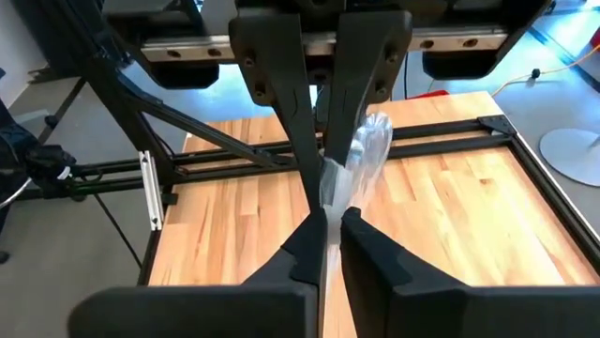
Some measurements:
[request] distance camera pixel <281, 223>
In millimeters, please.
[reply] 563mm
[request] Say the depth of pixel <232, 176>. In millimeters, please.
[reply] 641mm
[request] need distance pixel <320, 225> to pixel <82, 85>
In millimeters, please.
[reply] 2856mm
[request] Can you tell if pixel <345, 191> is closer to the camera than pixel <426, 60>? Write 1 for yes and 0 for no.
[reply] 1
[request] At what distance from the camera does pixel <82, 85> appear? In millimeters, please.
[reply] 2284mm
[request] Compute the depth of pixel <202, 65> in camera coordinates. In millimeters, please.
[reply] 159mm
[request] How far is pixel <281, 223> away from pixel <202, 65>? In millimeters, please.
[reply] 433mm
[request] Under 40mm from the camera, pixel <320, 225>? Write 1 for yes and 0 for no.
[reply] 0
